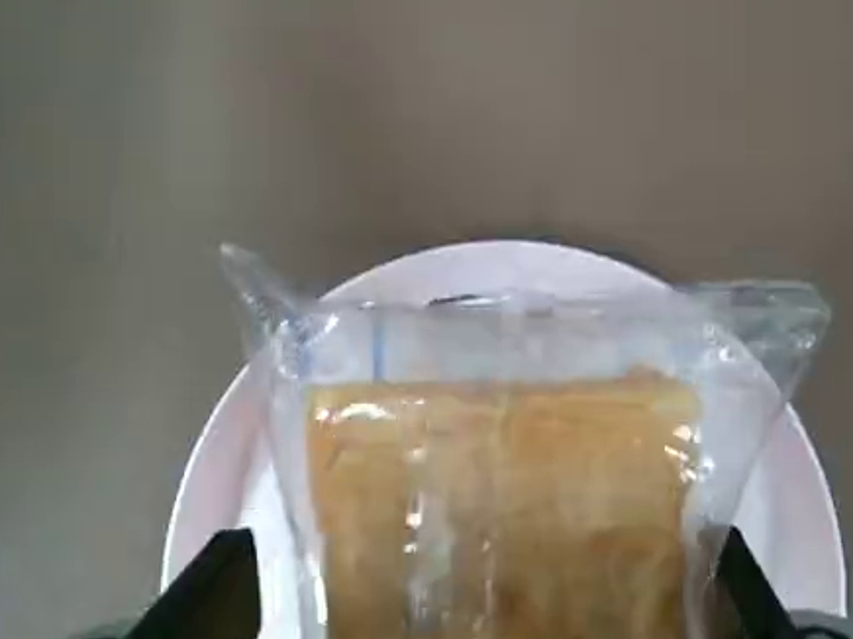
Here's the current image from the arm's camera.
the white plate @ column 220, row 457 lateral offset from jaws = Left by 80 mm.
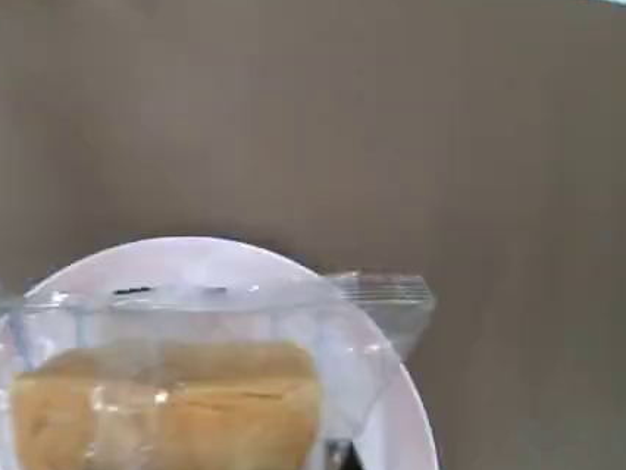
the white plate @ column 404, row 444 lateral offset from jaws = Right by 70 mm.
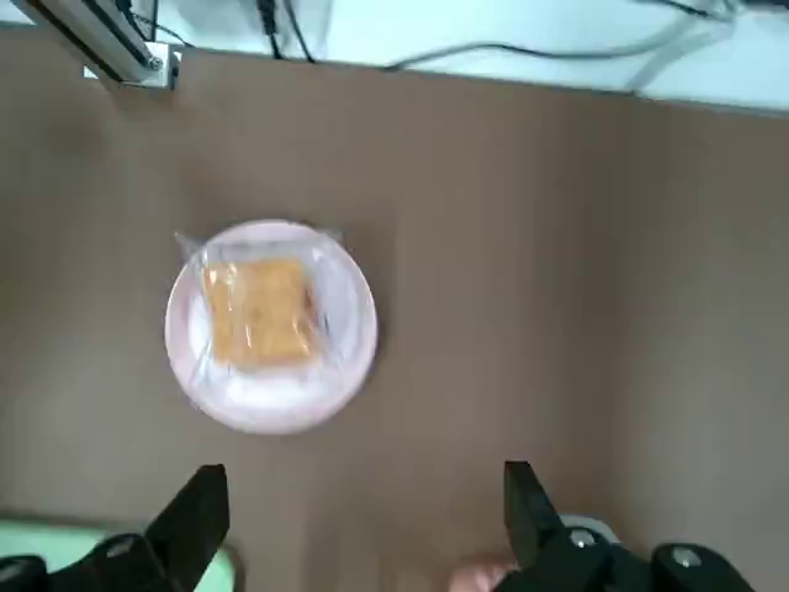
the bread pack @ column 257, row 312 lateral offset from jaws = Left by 94 mm.
